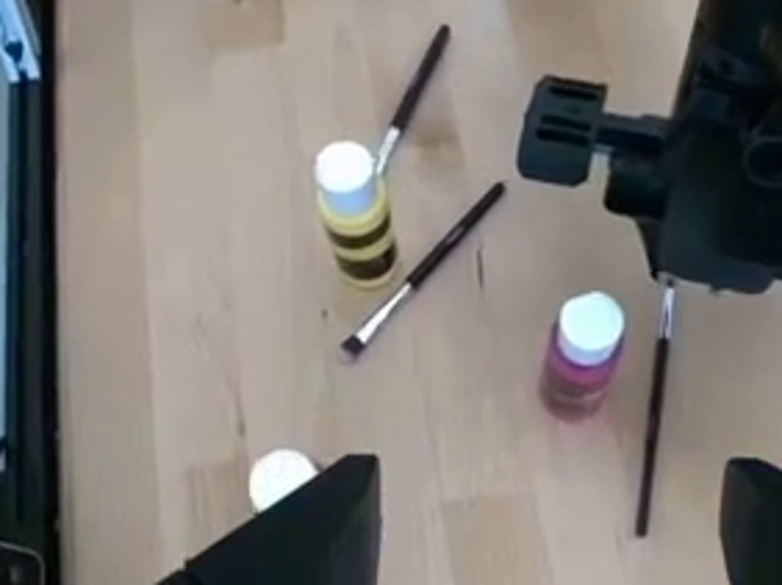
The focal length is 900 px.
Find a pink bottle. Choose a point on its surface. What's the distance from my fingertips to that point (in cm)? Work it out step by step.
Where the fingertips would meet: pixel (563, 496), depth: about 10.9 cm
Pink bottle: pixel (594, 322), depth: about 38.0 cm
Forward = object depth - fingertip depth = 38.0 - 10.9 = 27.1 cm
Right of the fingertips: about 4.0 cm
Down from the fingertips: about -2.7 cm
Distance = sqrt(forward^2 + right^2 + down^2) = sqrt(27.1^2 + 4.0^2 + (-2.7)^2) = 27.5 cm
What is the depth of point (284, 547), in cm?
7.9
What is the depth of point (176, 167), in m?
0.528
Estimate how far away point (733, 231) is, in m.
0.338
